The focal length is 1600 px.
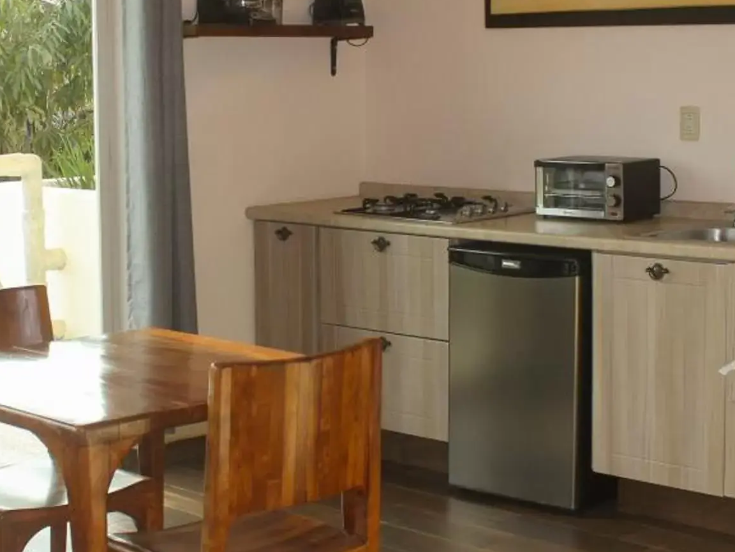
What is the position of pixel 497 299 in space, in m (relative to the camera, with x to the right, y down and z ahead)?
(0.41, 0.07, 5.09)

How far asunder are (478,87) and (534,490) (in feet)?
5.19

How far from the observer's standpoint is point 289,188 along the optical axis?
6072mm

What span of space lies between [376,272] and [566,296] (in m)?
0.82

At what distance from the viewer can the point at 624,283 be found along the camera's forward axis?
4.88 m

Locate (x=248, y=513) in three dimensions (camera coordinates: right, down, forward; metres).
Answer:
(-0.22, 0.45, 2.99)

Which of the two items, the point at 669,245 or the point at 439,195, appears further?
the point at 439,195

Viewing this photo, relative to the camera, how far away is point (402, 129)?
617 centimetres

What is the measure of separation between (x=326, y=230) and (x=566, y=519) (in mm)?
1365

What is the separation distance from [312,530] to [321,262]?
249 cm

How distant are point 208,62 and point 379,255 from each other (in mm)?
961

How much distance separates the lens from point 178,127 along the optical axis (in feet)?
17.7

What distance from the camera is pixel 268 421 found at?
2.99 m

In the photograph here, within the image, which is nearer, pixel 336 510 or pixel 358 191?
pixel 336 510

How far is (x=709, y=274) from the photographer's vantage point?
4.71m

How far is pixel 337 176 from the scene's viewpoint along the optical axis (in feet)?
20.5

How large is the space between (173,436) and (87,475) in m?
2.76

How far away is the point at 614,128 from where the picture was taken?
556 cm

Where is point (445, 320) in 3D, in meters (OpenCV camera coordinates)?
(0.26, 0.15, 5.35)

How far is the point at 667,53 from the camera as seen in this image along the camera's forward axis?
17.7 feet

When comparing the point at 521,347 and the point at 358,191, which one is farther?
the point at 358,191
